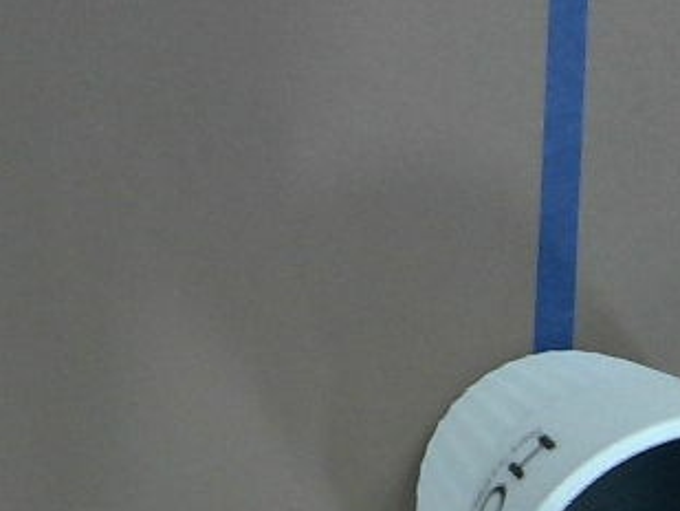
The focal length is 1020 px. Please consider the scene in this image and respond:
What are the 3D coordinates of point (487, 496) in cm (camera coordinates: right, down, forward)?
(2.7, 4.4, 19.1)

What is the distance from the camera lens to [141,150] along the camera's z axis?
0.831 feet

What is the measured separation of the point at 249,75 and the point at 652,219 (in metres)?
0.108

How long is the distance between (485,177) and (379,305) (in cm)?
4.2

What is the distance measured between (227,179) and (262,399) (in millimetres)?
56

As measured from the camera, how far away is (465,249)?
26.0cm

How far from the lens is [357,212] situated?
0.258m

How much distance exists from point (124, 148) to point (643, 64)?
0.133 meters

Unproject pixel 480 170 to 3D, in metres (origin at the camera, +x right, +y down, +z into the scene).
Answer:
(0.036, -0.022, 0.259)

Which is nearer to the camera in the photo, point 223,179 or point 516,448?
point 516,448

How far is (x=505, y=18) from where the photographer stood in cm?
25.7

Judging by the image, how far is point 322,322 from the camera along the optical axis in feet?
0.848

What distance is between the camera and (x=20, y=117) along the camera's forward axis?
0.251 meters

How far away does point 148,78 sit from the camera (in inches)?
9.93

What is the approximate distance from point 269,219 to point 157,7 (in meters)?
0.061

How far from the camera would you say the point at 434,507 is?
0.225 metres

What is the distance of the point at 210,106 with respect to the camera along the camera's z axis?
254 millimetres

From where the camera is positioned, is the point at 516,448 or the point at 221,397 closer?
the point at 516,448

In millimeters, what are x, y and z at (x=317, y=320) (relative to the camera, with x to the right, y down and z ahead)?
(-6, 16, 258)

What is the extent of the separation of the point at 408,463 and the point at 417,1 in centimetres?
11.7

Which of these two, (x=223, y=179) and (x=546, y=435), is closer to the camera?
(x=546, y=435)
